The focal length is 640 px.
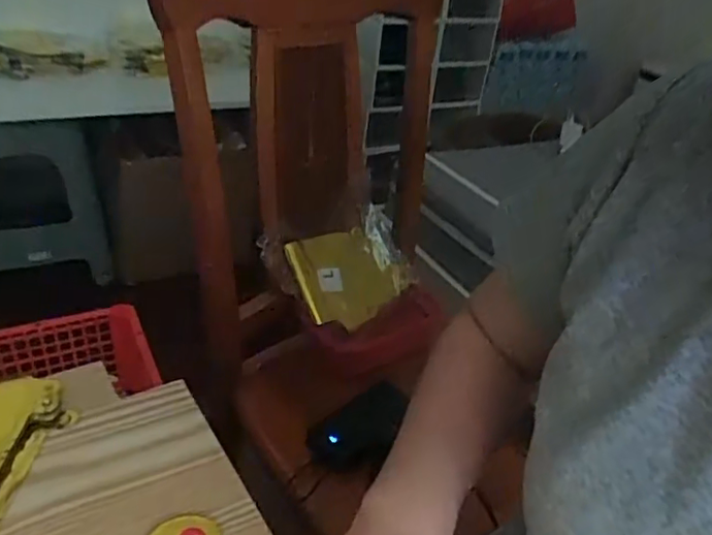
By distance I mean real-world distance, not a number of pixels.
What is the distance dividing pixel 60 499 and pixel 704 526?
318 mm

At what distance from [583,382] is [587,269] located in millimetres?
50

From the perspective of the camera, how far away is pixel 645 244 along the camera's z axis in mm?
258

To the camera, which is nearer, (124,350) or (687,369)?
(687,369)

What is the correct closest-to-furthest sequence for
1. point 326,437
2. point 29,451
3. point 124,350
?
point 29,451 < point 326,437 < point 124,350

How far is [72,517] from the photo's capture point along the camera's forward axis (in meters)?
0.34

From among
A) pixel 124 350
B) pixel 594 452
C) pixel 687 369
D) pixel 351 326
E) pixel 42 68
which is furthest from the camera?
pixel 42 68

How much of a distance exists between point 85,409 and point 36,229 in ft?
5.05

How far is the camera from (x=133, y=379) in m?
0.94

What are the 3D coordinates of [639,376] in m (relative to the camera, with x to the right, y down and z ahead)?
(0.112, 0.043, 0.251)

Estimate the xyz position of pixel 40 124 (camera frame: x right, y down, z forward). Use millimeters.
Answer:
(-705, -320, 1421)

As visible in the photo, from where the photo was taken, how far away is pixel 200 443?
0.40m

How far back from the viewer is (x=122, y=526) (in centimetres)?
34.2

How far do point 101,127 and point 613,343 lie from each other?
1.50 metres

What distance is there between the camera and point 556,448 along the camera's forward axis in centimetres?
28.0

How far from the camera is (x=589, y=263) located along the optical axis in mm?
281

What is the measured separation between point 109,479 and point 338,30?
868 millimetres

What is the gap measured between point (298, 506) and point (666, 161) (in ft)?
2.04

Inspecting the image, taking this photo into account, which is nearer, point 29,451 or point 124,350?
point 29,451

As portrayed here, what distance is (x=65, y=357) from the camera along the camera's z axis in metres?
0.89

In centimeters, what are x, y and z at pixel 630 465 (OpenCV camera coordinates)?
(10.9, 7.8, 25.2)

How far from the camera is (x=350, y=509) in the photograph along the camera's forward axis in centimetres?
76.0

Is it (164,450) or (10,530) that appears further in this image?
(164,450)
